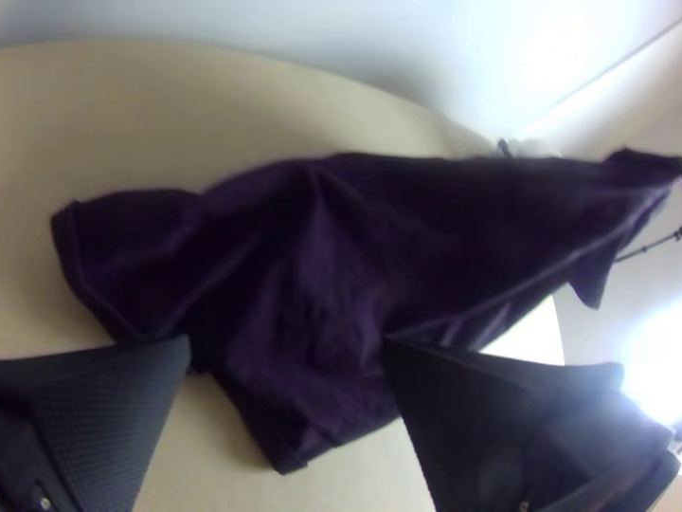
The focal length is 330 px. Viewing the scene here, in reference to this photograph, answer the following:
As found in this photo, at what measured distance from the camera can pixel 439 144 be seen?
555mm

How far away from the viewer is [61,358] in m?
0.047

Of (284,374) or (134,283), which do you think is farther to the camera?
(284,374)

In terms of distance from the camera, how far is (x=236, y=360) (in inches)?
8.52

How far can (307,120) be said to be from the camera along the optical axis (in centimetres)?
37.0

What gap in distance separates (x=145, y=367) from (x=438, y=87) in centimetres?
82.8

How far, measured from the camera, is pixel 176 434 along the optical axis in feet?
0.608

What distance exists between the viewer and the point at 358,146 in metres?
0.409

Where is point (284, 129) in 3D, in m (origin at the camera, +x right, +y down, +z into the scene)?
(-0.059, -0.142, 0.343)

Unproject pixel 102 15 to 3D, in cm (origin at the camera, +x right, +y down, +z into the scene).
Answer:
(-30.9, -34.6, 26.9)

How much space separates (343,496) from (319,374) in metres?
0.129

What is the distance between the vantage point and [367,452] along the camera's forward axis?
0.272m

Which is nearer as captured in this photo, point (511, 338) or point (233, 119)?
point (233, 119)

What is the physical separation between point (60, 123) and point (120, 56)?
0.117 metres

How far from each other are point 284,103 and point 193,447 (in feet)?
1.202

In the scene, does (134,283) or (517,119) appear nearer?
(134,283)

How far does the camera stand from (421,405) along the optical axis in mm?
85
